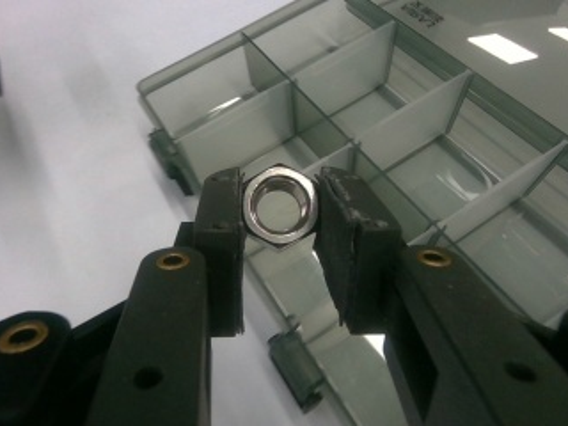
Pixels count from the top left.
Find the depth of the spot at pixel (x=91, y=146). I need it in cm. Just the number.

23.3

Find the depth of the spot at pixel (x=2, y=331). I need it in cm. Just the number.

5.7

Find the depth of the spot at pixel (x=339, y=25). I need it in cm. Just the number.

23.5

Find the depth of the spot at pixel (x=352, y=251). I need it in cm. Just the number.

8.0

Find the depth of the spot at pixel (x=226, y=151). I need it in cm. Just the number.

19.4

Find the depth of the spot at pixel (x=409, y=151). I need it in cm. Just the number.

20.0

